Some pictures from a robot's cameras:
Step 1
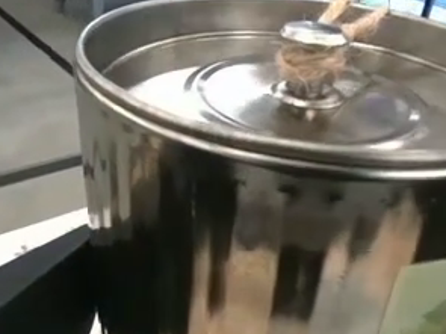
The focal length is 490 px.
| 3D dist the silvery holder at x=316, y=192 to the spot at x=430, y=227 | 1.6cm |
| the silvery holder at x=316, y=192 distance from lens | 5.8cm |
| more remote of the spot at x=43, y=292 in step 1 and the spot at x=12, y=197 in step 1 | the spot at x=12, y=197 in step 1 |
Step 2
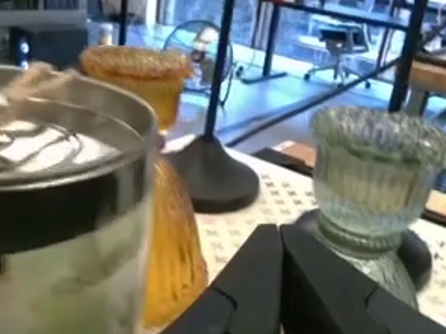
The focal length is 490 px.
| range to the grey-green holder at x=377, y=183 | 13.1cm |
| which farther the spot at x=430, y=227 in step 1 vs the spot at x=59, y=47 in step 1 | the spot at x=59, y=47 in step 1 |
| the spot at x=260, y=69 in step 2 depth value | 474.9cm |
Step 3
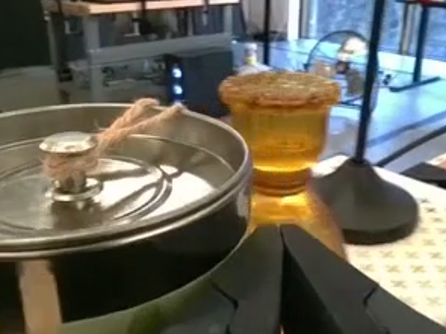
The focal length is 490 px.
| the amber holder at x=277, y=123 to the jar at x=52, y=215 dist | 7.6cm |
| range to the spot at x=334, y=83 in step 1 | 8.8cm |
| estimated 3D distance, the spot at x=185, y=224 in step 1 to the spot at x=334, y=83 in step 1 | 4.0cm |
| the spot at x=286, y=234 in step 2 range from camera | 10.0cm |
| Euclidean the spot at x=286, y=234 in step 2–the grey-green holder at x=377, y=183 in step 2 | 4.3cm |
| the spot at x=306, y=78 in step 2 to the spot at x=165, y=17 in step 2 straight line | 147.8cm |
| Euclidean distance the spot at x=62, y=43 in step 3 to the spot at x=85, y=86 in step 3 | 36.6cm |
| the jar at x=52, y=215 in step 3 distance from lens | 10.9cm |
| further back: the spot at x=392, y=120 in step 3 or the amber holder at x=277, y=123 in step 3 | the spot at x=392, y=120 in step 3 |
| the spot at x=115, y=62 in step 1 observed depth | 9.3cm |
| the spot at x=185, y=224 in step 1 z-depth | 6.6cm |
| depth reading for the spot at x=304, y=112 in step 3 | 15.5cm |
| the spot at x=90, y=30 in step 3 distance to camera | 308.0cm |
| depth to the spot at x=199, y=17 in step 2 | 449.1cm |
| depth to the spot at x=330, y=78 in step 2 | 473.2cm |
